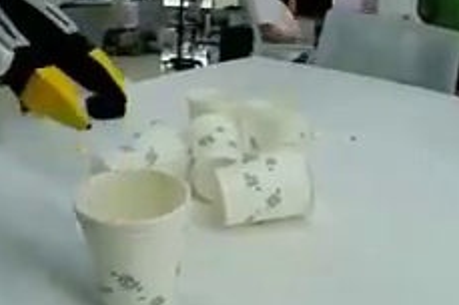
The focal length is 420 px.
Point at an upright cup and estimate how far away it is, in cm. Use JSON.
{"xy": [133, 245], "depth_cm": 23.3}
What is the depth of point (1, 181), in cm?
44.3
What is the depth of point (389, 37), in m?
1.18
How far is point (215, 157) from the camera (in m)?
0.41
